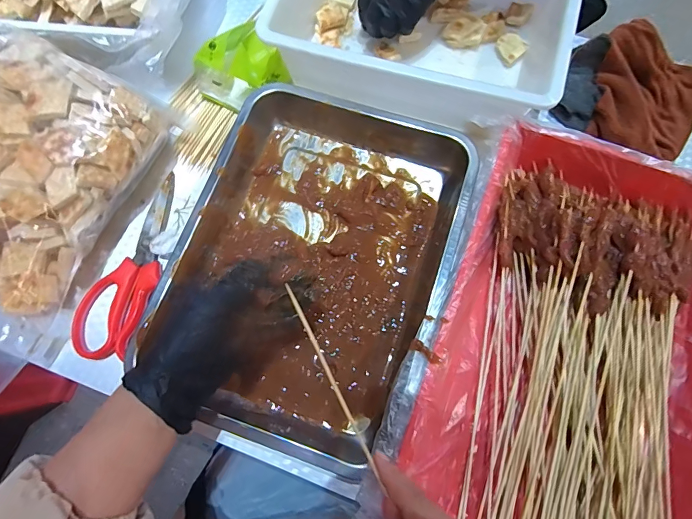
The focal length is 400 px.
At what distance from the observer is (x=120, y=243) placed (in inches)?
17.57

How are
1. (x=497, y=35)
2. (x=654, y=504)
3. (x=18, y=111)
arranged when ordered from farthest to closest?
(x=497, y=35)
(x=18, y=111)
(x=654, y=504)

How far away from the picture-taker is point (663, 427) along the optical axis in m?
0.326

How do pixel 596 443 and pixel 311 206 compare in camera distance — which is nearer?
pixel 596 443

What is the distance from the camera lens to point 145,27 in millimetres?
426

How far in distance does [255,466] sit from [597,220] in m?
0.439

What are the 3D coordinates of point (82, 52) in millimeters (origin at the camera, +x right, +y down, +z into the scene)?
(-319, -251, 480)

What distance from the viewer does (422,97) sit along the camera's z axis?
0.516m

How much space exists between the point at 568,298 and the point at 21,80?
21.89 inches

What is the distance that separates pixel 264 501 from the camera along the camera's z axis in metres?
0.432

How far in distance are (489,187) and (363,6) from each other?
10.66 inches

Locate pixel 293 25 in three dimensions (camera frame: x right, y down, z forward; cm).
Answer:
(-6.0, -27.1, 45.8)

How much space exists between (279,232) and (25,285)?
25.5 cm

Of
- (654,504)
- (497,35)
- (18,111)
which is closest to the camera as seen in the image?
(654,504)

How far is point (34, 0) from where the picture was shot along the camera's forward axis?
44.7cm

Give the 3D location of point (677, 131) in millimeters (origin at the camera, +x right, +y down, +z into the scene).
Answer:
(390, -150, 464)

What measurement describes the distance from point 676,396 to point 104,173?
23.52 inches

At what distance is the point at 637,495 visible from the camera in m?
0.314

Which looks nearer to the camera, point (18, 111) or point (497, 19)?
point (18, 111)

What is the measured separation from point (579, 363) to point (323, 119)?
36.4cm

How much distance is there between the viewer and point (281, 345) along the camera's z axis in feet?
1.309

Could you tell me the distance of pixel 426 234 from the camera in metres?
0.433

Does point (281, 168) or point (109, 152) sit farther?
point (281, 168)
